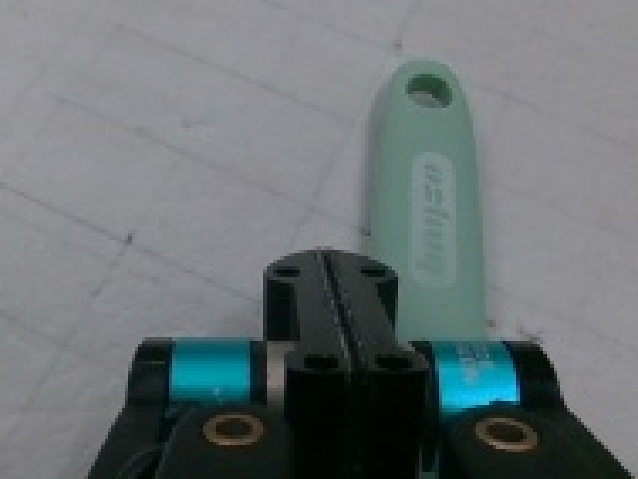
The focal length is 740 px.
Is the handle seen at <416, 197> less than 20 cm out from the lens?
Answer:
yes
